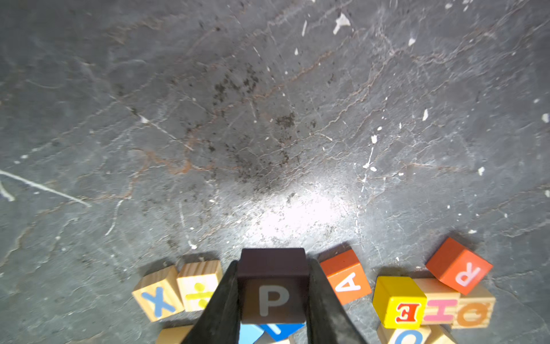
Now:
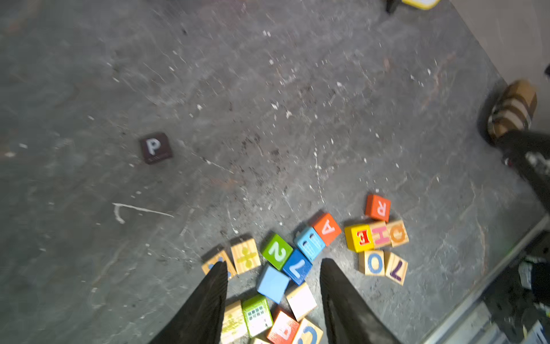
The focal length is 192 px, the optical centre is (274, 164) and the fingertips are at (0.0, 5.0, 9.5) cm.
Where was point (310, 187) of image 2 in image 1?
[341, 203]
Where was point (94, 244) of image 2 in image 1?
out of view
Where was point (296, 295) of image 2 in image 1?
out of view
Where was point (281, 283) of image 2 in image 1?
[251, 334]
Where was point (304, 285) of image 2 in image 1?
[283, 341]
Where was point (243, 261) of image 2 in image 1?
[196, 298]
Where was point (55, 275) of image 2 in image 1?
out of view
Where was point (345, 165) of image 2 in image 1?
[431, 174]
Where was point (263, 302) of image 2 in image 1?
out of view
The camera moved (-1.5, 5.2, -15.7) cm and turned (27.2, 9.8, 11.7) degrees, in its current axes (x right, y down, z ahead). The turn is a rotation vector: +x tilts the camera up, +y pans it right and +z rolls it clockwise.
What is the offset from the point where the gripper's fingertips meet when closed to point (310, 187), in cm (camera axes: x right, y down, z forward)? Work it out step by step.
Same point in image 1: (341, 203)
Lens distortion: small
Without the rotation = (341, 203) rotated by (-27.2, -9.8, -11.7) degrees = (334, 296)
Shift in y = 296 − 187 = 109 px
Pixels from centre = 296 − 164 = 132 px
Depth = (focal length × move down − pixels from centre × move ahead) / shift = (192 × 5.2 − 132 × (-15.7)) / 109 = (998.4 − (-2072.4)) / 109 = 3070.8 / 109 = 28.2 cm
Right of the camera ≈ 5.3 cm
Down from the camera ≈ 3.2 cm
From the fingertips = (right, down, depth) − fingertips = (5.3, 3.2, 28.2) − (0.0, 5.0, 9.5) = (5.3, -1.8, 18.7) cm
Between the fingers? no
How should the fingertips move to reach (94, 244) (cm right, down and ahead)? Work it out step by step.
Same point in image 1: out of view, so can't triangulate
Estimated depth ≈ 21.9 cm
Right of the camera ≈ -20.6 cm
Down from the camera ≈ 8.6 cm
From the fingertips = (right, down, depth) − fingertips = (-20.6, 8.6, 21.9) − (0.0, 5.0, 9.5) = (-20.6, 3.6, 12.4) cm
Between the fingers? no
